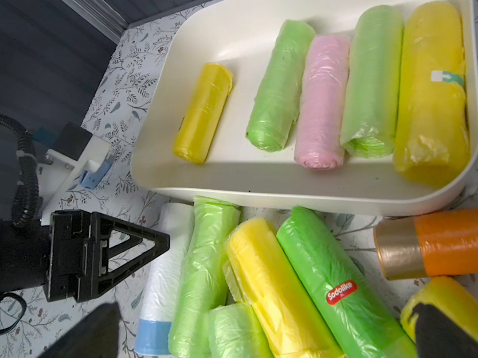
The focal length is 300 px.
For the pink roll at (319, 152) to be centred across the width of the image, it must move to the left.
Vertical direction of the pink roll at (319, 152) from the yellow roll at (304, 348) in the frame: up
